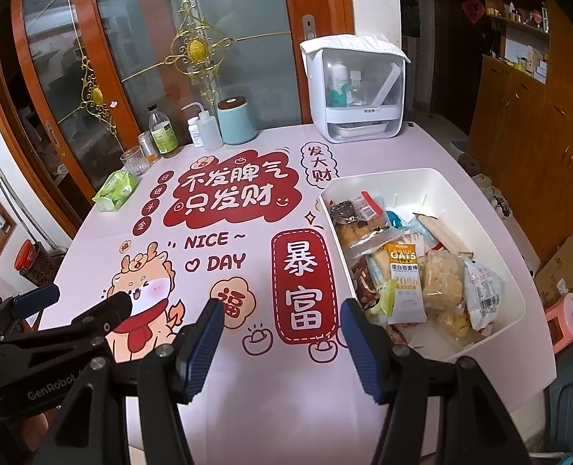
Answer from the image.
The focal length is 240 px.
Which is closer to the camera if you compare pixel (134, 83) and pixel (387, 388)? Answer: Pixel (387, 388), it seems.
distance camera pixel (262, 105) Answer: Approximately 73.3cm.
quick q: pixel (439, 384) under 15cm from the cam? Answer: Yes
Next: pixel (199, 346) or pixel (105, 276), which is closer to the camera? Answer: Pixel (199, 346) is nearer the lens.
